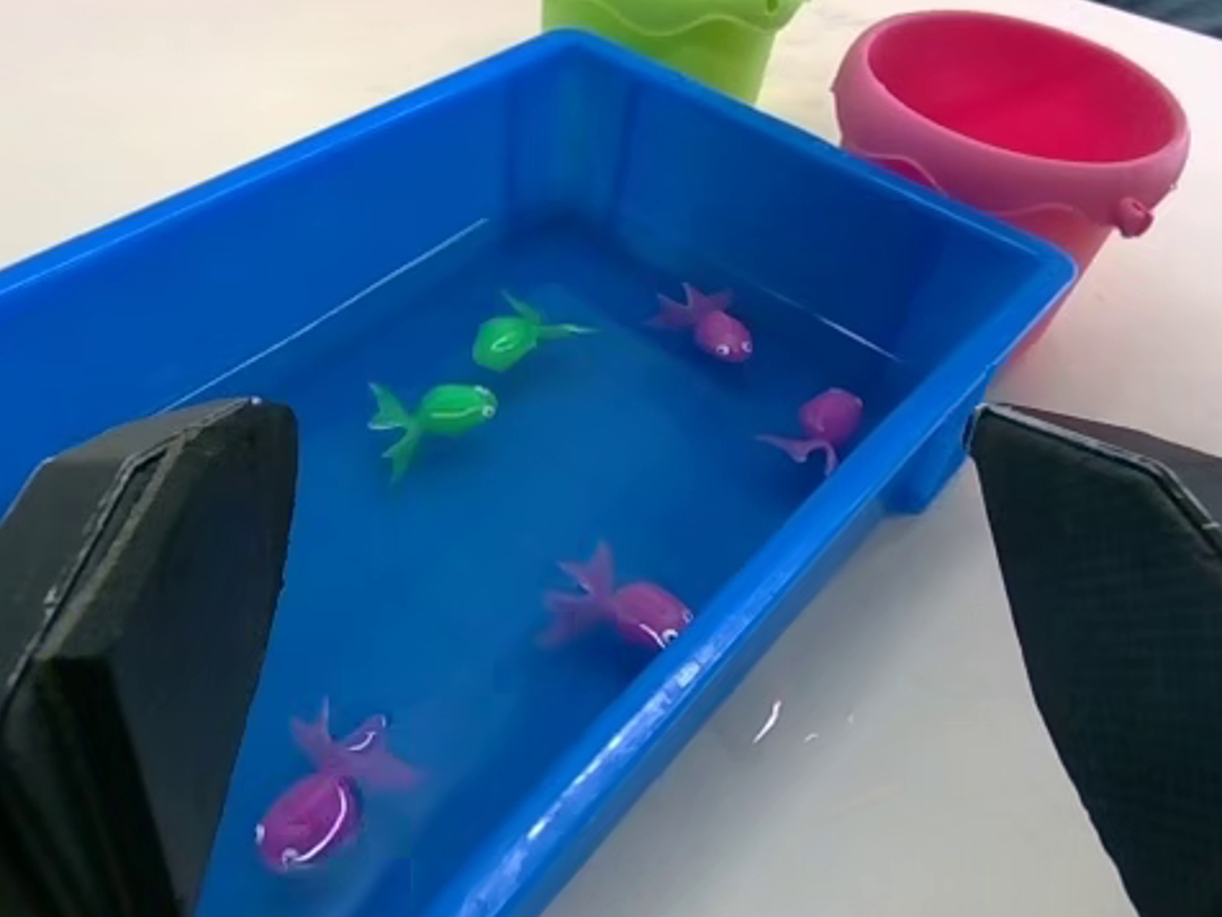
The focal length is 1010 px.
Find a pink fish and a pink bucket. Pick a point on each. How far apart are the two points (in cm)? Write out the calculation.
Pink fish: pixel (827, 417), depth ~ 30.6 cm
Pink bucket: pixel (1005, 114), depth ~ 38.1 cm
Offset in the image plane ~ 14.9 cm
Depth offset = 38.1 - 30.6 = 7.5 cm
Straight-line distance = sqrt(offset in the image plane**2 + depth offset**2) = sqrt(14.9**2 + 7.5**2) = 16.7 cm
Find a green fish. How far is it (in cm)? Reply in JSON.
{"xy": [453, 409], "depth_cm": 29.3}
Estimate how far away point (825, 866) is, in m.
0.226
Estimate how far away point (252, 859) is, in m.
0.208
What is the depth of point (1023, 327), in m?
0.264
